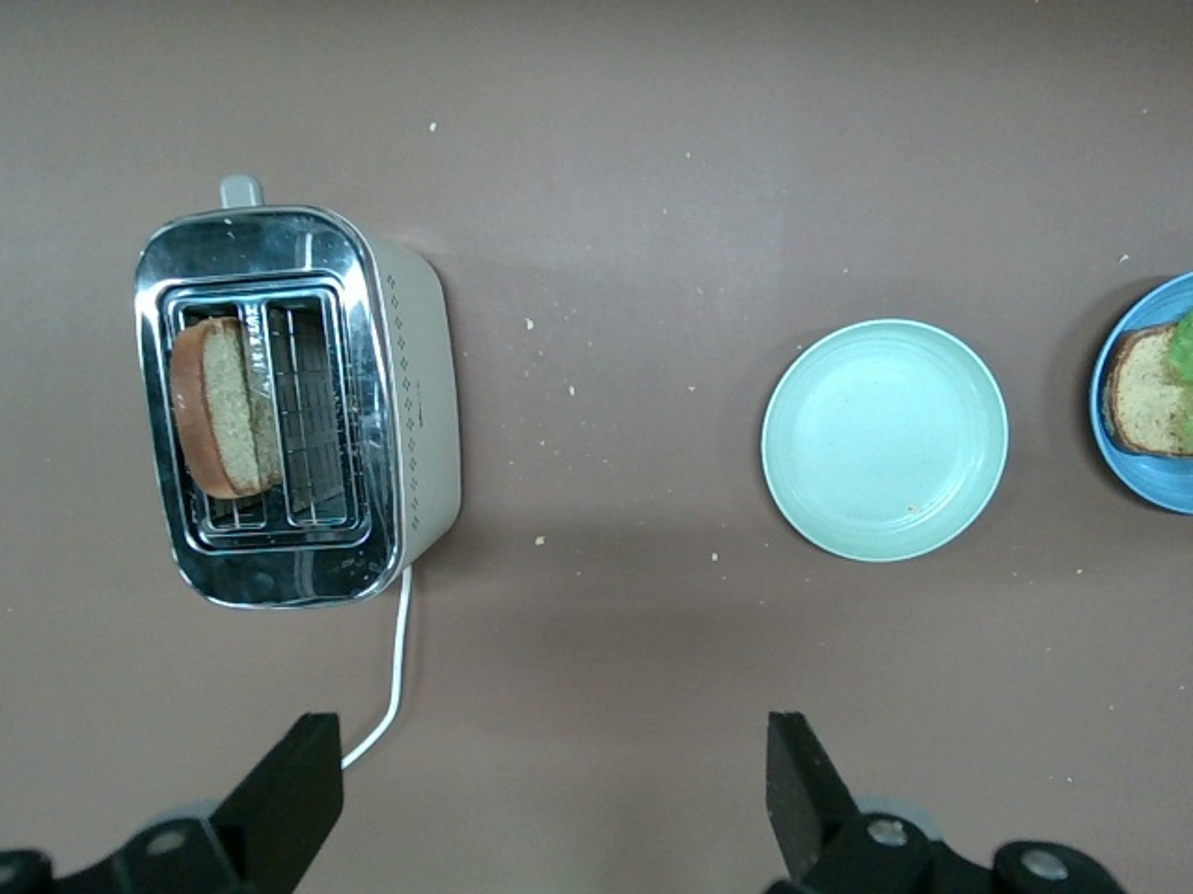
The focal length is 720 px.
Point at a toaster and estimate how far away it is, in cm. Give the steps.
Pixel: (301, 399)
Edges: (277, 206), (327, 605)
Size in the image = √((327 - 277)² + (605 - 206)²) = 402 px
Physical size ≈ 24.3 cm
Depth = focal length · physical size / size in the image = 720 · 24.3 / 402 = 43.5 cm
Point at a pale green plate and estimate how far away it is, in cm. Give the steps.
Pixel: (886, 442)
Edges: (796, 528), (972, 352)
Size in the image = √((972 - 796)² + (528 - 352)²) = 249 px
Physical size ≈ 19.7 cm
Depth = focal length · physical size / size in the image = 720 · 19.7 / 249 = 57.0 cm
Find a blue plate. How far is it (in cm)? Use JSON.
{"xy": [1156, 481], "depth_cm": 58.6}
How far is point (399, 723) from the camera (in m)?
0.66
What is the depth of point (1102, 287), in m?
0.58
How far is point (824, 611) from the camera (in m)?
0.63
